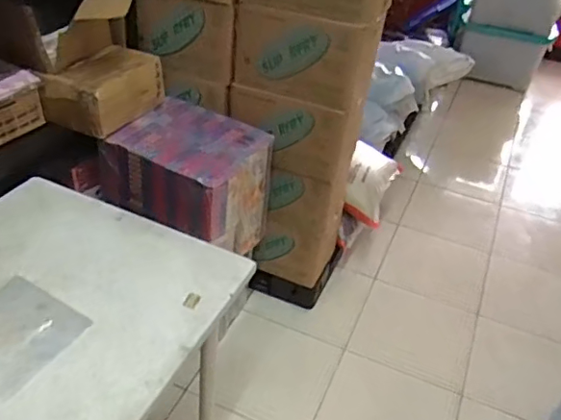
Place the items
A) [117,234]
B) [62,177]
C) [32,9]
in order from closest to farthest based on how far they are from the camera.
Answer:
[117,234], [32,9], [62,177]

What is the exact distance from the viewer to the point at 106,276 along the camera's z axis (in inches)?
41.10

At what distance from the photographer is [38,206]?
1178 mm

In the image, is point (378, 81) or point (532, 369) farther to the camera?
point (378, 81)

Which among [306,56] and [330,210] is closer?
[306,56]

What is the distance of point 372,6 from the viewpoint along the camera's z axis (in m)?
1.509

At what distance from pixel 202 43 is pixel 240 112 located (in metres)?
0.236

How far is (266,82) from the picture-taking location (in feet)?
5.523

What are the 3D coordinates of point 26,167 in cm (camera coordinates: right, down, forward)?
(-73.9, -12.3, 156.0)

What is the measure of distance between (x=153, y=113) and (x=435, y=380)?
128.5cm

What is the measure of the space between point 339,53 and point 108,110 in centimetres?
65.5

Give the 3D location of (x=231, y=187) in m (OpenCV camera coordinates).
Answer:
(-0.132, -0.057, 1.451)

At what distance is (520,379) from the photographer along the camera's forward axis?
1828mm

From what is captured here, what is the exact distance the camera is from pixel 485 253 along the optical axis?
2.496m

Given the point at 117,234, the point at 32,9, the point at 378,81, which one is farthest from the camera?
the point at 378,81

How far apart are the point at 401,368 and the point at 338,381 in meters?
0.248

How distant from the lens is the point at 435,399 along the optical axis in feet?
5.873

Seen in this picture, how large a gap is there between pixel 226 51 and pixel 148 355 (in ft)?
3.499

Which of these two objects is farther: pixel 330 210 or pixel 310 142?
pixel 330 210

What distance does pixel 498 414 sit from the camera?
173.5cm

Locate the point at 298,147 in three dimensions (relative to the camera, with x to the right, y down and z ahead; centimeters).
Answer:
(5.5, -19.2, 172.3)

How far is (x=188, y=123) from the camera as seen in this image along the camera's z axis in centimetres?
166.5

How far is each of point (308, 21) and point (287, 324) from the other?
3.575 feet
